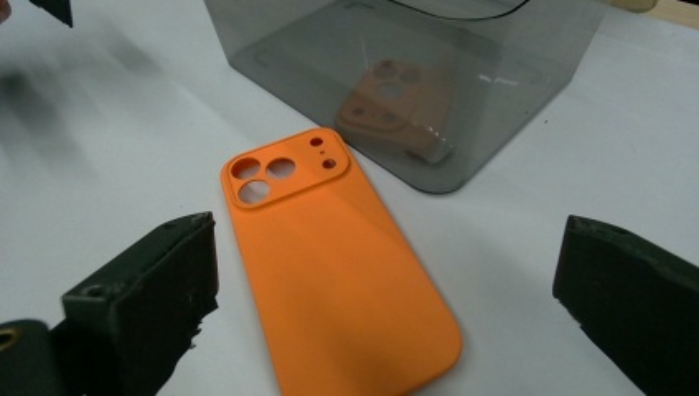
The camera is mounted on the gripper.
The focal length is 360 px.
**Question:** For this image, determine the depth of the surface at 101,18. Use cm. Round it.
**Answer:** 37 cm

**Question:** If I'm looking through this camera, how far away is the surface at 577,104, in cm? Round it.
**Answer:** 24 cm

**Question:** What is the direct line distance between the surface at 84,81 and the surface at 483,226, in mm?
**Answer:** 334 mm

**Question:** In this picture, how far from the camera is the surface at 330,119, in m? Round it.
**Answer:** 0.22 m

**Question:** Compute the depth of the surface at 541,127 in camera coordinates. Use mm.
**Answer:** 227 mm

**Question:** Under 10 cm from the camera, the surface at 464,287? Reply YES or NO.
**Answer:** NO

